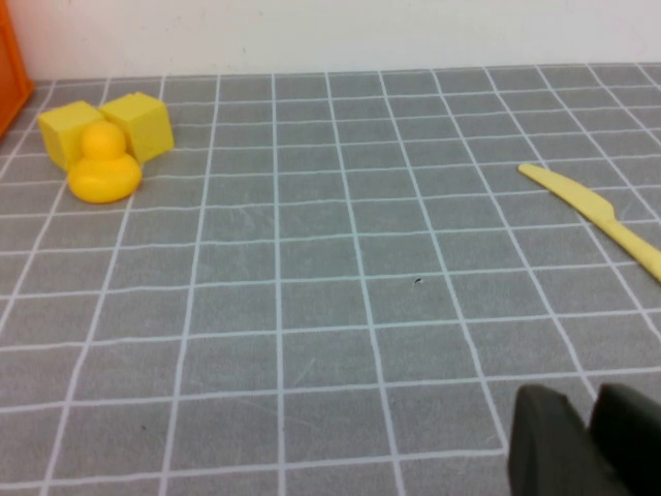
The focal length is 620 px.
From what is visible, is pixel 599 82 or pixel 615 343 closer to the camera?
pixel 615 343

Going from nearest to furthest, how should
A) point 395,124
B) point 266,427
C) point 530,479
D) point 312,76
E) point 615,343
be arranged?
point 530,479 → point 266,427 → point 615,343 → point 395,124 → point 312,76

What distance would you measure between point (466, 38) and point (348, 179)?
0.776 feet

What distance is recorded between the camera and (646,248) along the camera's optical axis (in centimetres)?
40.3

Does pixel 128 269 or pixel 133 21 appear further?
pixel 133 21

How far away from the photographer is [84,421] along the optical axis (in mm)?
296

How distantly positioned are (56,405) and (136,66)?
1.256ft

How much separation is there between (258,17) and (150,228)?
0.26 metres

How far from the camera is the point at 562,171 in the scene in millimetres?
483

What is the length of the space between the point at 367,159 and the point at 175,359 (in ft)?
0.78

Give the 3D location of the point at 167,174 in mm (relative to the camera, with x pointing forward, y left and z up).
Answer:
(466, 119, 65)

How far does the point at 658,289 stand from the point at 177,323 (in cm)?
28.4

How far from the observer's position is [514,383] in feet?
1.05

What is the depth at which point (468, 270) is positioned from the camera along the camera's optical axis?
38.8 cm

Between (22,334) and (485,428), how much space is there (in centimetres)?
24.5

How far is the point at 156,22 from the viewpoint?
1.848 feet

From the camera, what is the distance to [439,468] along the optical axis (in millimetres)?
281

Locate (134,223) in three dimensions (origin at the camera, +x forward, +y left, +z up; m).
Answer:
(0.418, 0.129, 0.025)

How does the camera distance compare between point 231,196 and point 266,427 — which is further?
point 231,196

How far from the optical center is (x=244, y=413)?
0.986 feet

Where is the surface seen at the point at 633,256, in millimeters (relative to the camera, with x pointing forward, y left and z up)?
(403, -195, 3)

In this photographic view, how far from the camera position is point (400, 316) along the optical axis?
13.99 inches

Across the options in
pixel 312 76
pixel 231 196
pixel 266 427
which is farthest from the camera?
pixel 312 76
